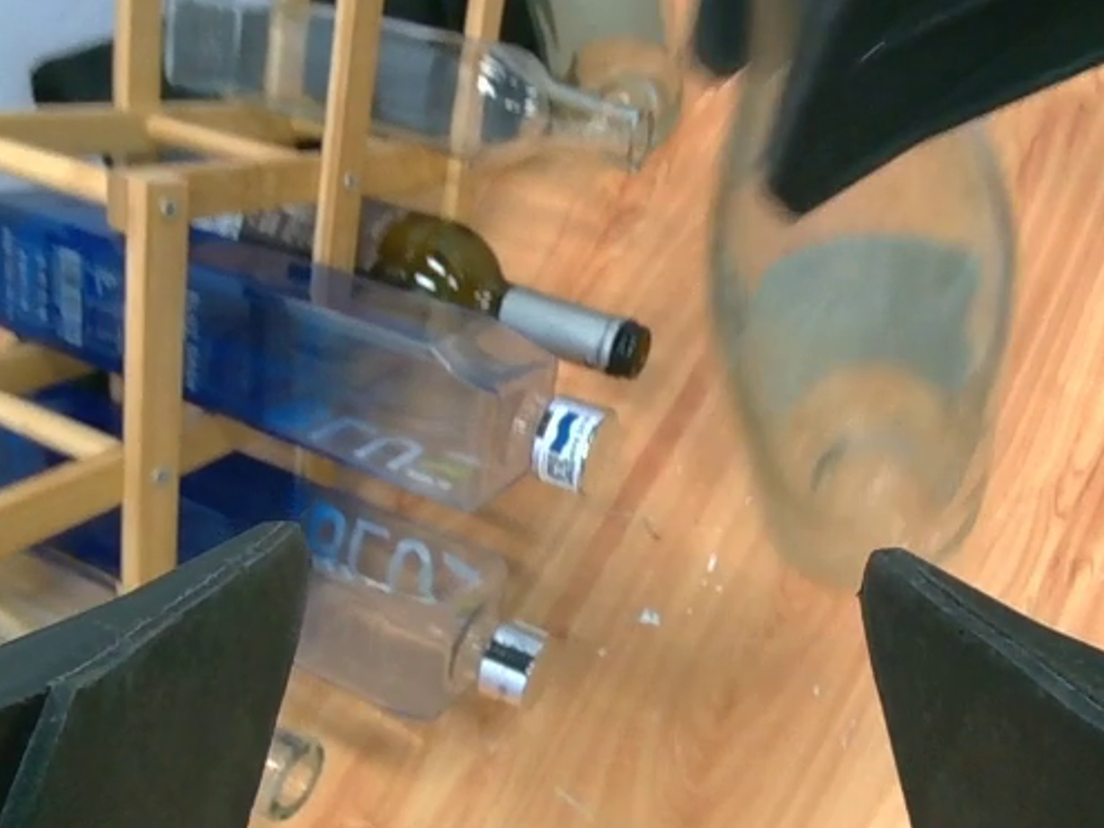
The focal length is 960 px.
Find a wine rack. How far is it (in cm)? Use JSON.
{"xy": [250, 179], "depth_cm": 37.8}
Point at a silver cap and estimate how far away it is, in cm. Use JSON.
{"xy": [517, 642], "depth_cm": 39.2}
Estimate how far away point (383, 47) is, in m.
0.46
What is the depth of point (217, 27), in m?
0.50
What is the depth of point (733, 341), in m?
0.24
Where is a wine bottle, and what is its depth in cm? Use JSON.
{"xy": [237, 25], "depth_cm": 50.3}
